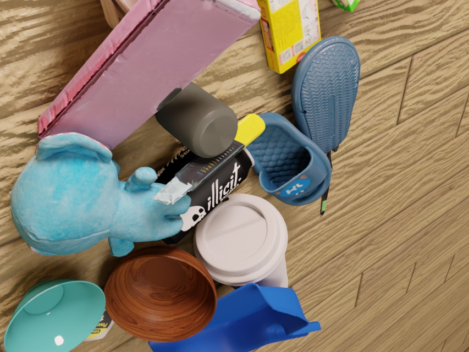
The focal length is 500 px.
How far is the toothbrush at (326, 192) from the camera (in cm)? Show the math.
Opposite edges: (333, 148), (320, 214)
Real span parallel to the image plane ~ 11.7 cm
Span in the image = sqrt((333 - 320)**2 + (214 - 148)**2) = 67 px
Distance from the camera = focal length * real span / span in the image = 500 * 11.7 / 67 = 87.3 cm
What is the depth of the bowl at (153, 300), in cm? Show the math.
Opposite edges: (104, 292), (216, 293)
Real span parallel to the image plane ~ 15.1 cm
Span in the image = sqrt((216 - 104)**2 + (293 - 292)**2) = 112 px
Distance from the camera = focal length * real span / span in the image = 500 * 15.1 / 112 = 67.4 cm
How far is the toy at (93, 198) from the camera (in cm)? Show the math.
Opposite edges: (10, 198), (190, 198)
Real span parallel to the image plane ~ 18.8 cm
Span in the image = 190 - 10 = 180 px
Distance from the camera = focal length * real span / span in the image = 500 * 18.8 / 180 = 52.2 cm
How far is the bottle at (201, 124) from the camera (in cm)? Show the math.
Opposite edges: (165, 99), (227, 149)
Real span parallel to the image plane ~ 8.5 cm
Span in the image = sqrt((227 - 165)**2 + (149 - 99)**2) = 80 px
Distance from the camera = focal length * real span / span in the image = 500 * 8.5 / 80 = 53.1 cm
